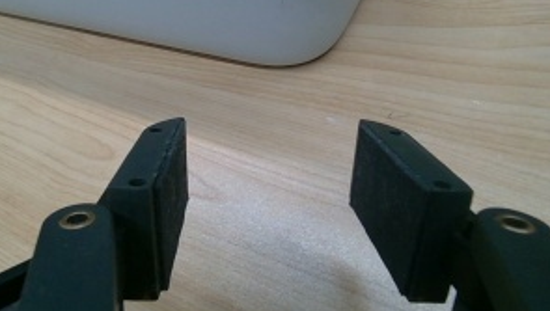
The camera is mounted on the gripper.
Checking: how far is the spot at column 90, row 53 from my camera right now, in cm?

About 19.9 cm.

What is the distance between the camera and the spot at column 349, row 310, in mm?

About 116 mm.

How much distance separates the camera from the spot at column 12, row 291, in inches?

About 2.5 in.

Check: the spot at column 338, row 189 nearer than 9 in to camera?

Yes.

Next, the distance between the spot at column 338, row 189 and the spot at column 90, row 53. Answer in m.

About 0.146 m.

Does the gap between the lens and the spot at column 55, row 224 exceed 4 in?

No.

